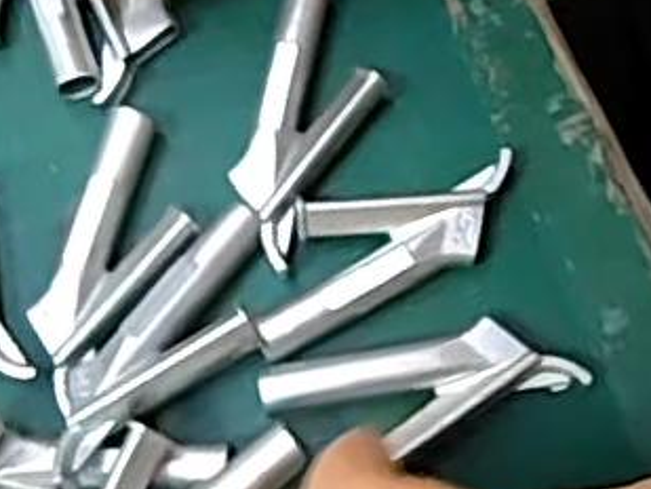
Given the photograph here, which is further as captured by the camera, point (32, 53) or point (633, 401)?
point (32, 53)

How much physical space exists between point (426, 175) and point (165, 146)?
5.9cm

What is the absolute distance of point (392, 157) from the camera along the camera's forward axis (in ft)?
0.87

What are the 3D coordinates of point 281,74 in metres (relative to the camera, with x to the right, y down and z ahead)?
(-0.010, -0.037, 0.264)

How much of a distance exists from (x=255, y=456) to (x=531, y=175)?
0.278ft

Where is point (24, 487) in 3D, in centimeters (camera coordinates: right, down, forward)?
(-5.9, 4.8, 24.6)

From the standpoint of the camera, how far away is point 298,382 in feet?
0.82

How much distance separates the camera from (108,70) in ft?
0.89

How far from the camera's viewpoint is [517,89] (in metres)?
0.27

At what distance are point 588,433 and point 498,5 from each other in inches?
3.86

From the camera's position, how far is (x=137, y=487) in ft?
0.78

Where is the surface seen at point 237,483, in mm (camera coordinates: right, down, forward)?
(-17, 45, 237)

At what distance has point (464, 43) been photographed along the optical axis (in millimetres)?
273

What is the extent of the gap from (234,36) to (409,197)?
0.192ft

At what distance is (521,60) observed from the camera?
27.1 cm

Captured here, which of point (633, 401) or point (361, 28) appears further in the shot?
point (361, 28)

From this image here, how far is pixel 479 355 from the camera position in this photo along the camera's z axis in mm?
246

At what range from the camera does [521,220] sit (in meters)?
0.26

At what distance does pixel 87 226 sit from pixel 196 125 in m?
0.03
